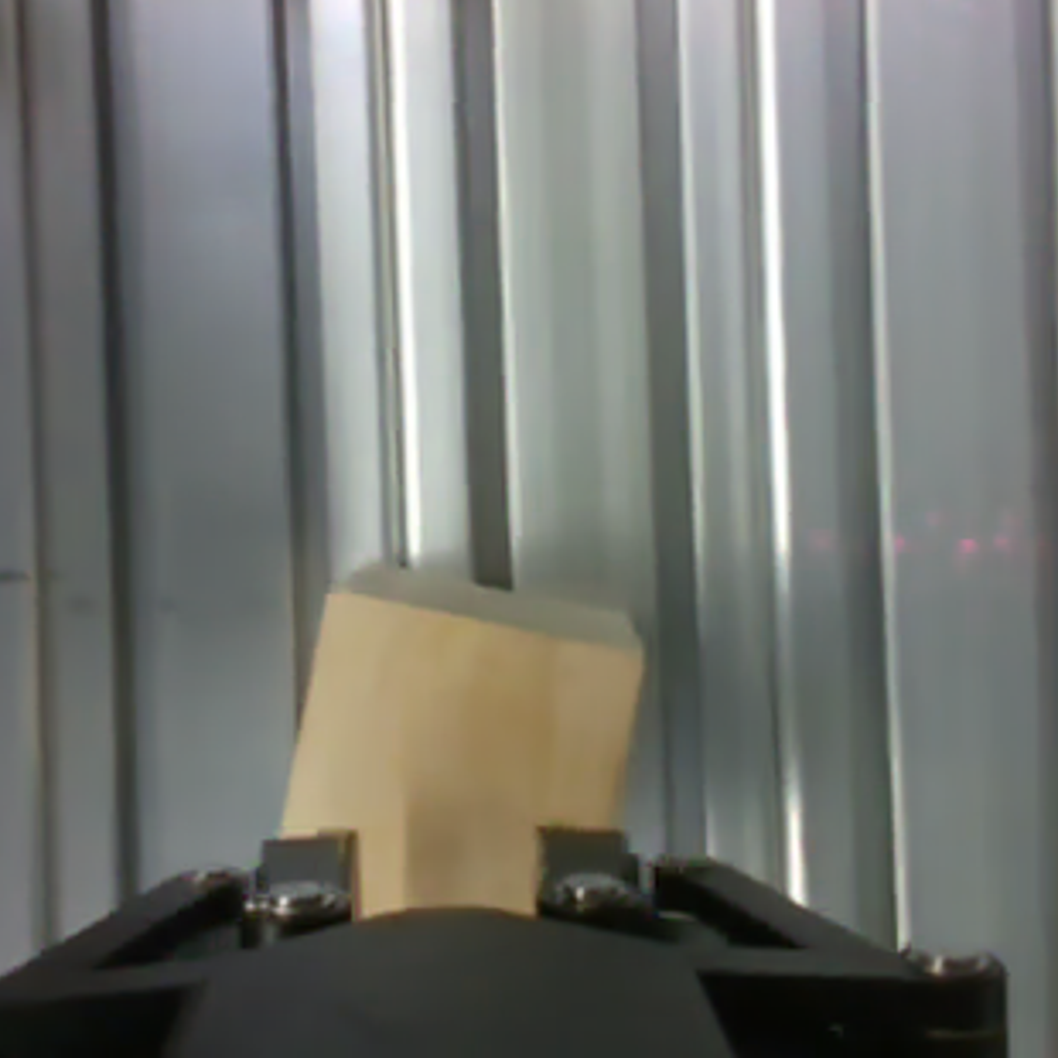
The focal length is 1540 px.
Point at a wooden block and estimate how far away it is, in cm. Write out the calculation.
Location: (479, 680)
Endpoints: (301, 727), (622, 790)
Apparent span = sqrt((622 - 301)**2 + (790 - 727)**2) = 327 px
Real span ~ 5.8 cm
Depth = focal length * real span / apparent span = 1540 * 5.8 / 327 = 27.3 cm
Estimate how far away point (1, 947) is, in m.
0.34
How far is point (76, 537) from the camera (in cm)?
33.8
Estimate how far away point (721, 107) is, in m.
0.33
